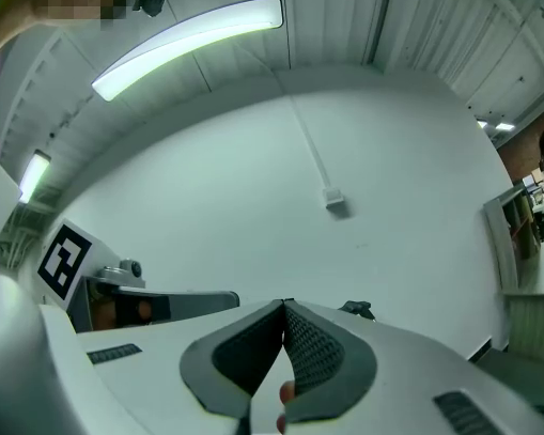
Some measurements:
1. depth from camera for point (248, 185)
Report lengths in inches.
Roughly 33.7 inches.
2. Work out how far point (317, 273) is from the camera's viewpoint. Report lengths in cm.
It's roughly 68.8 centimetres from the lens.
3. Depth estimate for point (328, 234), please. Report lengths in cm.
It's 72.1 centimetres away.
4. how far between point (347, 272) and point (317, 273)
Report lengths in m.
roughly 0.139 metres
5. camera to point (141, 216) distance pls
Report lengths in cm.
Roughly 95.3 centimetres.
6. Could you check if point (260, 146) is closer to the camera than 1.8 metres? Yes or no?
Yes.
